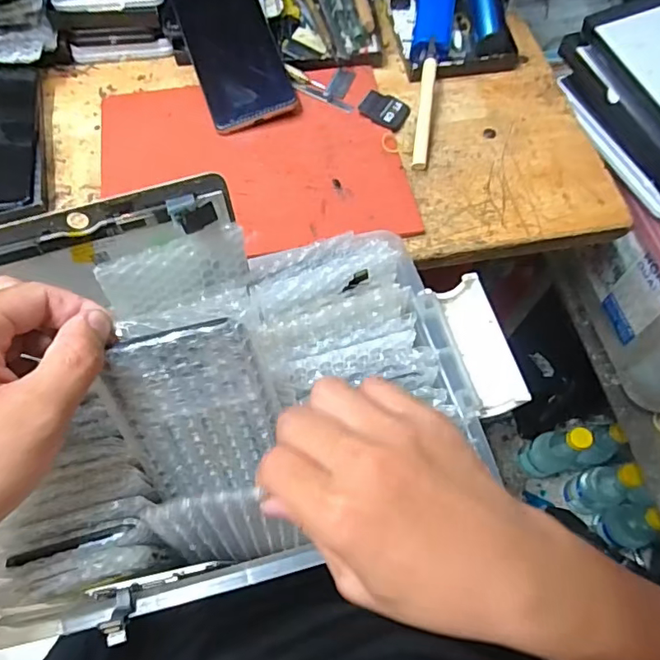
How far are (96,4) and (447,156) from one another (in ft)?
1.087

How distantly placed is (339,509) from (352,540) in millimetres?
13

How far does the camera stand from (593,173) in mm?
458

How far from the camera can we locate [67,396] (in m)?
0.217

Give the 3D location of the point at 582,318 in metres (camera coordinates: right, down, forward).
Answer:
(0.278, -0.010, 0.601)

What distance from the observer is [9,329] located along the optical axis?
0.224 metres

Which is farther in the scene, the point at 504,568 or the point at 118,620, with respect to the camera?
the point at 118,620

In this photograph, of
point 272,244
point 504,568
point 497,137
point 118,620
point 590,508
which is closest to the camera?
point 504,568

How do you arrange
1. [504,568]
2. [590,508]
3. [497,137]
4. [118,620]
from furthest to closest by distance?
[590,508], [497,137], [118,620], [504,568]

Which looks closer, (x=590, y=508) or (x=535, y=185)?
(x=535, y=185)

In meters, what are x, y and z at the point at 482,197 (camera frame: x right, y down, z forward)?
(0.123, -0.106, 0.445)

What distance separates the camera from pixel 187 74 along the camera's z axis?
0.505 m

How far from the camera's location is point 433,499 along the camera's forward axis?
216mm

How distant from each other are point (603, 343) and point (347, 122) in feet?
1.149

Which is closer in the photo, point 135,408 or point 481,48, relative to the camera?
point 135,408

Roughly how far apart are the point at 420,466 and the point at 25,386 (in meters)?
0.171

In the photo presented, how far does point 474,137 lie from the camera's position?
474mm

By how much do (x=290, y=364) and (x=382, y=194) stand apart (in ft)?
0.640

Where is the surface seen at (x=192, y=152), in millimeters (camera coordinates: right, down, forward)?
(-120, -152, 456)

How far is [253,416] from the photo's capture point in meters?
0.278

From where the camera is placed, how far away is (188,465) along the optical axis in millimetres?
291

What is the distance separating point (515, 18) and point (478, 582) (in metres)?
0.543

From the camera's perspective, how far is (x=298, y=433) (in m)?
0.241
